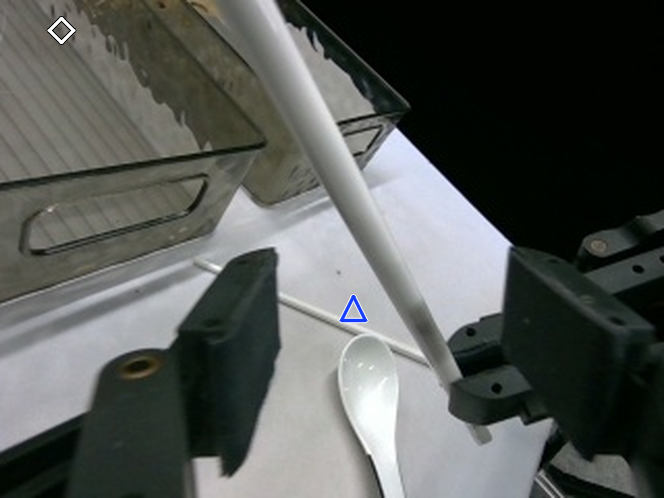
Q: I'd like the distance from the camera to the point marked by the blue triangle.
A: about 313 millimetres
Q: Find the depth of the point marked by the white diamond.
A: about 334 millimetres
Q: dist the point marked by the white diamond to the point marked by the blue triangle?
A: about 290 millimetres
